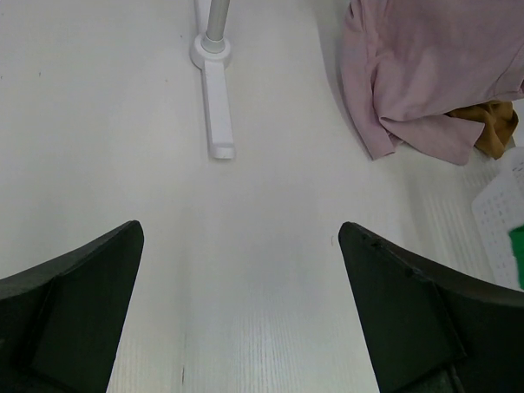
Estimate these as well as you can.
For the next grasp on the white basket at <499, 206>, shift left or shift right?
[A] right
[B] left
[A]

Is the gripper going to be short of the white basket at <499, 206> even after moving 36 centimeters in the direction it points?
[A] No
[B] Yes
[A]

